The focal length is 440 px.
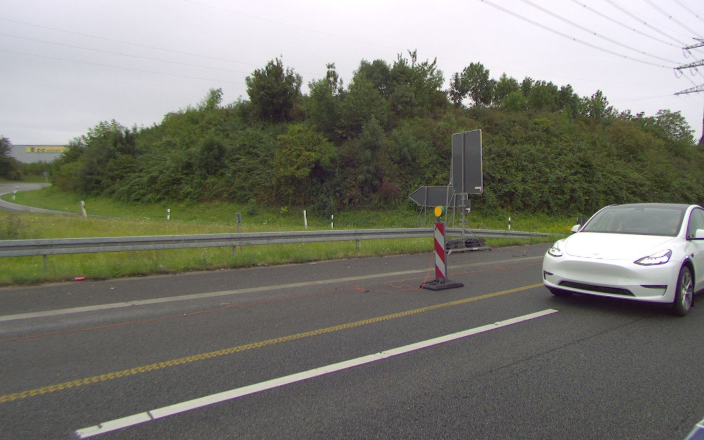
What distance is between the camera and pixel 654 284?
6.06m

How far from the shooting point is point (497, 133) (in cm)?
4419

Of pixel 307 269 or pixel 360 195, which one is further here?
pixel 360 195

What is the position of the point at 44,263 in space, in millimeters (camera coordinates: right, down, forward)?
(-6155, 837, 8925)

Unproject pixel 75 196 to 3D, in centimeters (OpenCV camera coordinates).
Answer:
(-2755, -231, 4416)

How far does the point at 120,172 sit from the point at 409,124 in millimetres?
27247

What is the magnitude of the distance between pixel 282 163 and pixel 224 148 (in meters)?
6.63

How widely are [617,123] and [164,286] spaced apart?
6041 cm

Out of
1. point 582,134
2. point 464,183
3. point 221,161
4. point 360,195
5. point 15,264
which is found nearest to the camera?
point 15,264

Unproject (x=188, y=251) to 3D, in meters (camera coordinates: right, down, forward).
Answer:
(-4.07, 0.76, 11.07)

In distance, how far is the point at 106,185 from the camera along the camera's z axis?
41686 mm

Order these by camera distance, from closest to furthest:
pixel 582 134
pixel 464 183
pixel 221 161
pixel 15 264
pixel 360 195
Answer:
pixel 15 264 → pixel 464 183 → pixel 360 195 → pixel 221 161 → pixel 582 134

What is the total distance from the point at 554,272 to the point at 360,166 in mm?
28670

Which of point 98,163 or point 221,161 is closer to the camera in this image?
point 221,161

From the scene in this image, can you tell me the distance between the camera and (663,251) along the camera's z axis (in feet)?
20.4

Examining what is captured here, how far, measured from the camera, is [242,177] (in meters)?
36.0

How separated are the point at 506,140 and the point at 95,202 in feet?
125

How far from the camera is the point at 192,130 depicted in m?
44.6

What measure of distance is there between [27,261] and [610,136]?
59585 millimetres

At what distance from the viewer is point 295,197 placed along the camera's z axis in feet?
113

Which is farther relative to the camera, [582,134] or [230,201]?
[582,134]

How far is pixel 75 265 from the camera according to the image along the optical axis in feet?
30.6

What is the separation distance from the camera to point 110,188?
4060 centimetres
